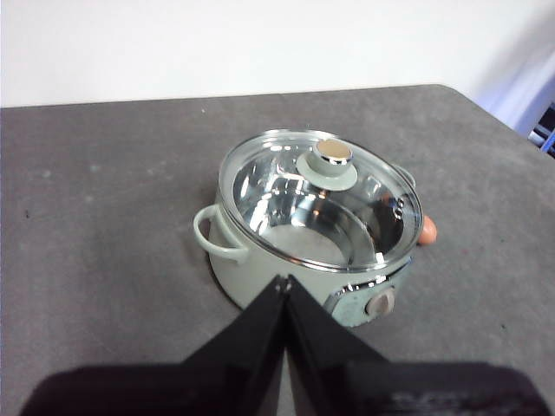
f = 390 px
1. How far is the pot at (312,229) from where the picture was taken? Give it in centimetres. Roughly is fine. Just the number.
57
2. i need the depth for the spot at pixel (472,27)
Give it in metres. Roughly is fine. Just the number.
1.05
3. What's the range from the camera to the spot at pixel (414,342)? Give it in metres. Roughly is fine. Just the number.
0.49
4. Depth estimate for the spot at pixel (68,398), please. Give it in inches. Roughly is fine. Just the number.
2
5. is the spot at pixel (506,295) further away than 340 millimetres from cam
yep
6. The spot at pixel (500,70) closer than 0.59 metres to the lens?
nope
